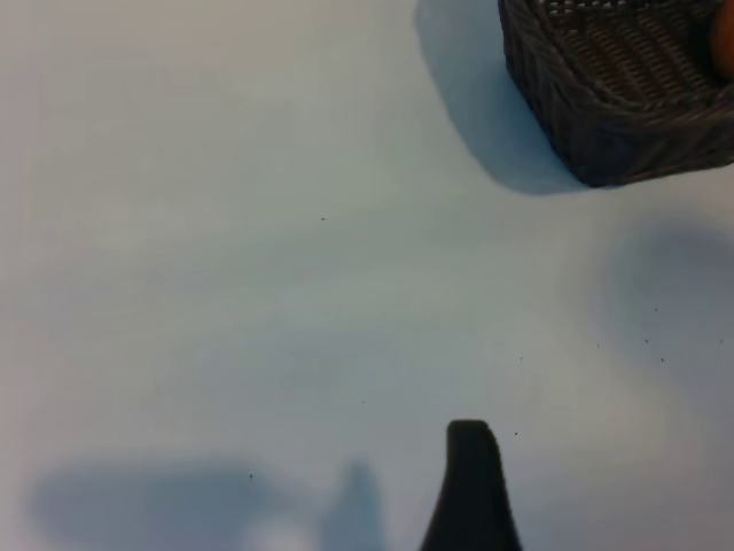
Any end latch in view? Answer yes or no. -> no
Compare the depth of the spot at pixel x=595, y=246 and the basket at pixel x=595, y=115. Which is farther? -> the spot at pixel x=595, y=246
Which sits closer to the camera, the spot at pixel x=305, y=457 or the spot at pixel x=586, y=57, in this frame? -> the spot at pixel x=305, y=457
